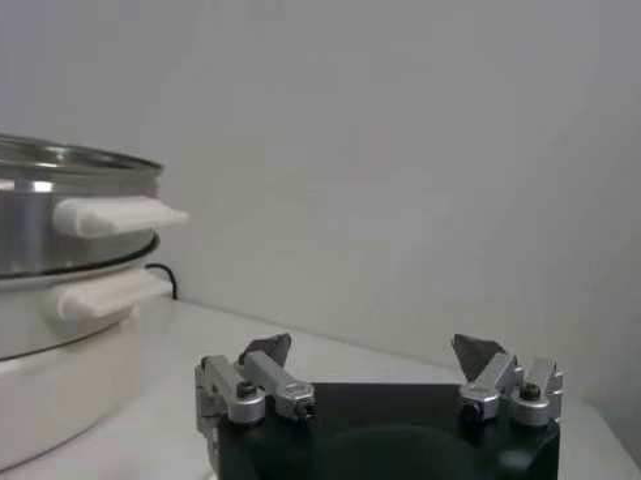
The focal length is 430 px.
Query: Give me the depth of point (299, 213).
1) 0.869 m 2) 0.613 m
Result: 2)
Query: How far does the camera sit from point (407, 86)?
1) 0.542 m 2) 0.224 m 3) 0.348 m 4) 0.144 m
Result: 1)
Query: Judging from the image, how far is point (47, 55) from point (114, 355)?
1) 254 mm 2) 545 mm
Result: 2)
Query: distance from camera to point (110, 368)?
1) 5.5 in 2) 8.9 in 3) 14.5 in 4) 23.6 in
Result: 3)
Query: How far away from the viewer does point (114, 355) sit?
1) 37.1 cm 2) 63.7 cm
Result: 1)
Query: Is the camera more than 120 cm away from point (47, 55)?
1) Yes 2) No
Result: 2)
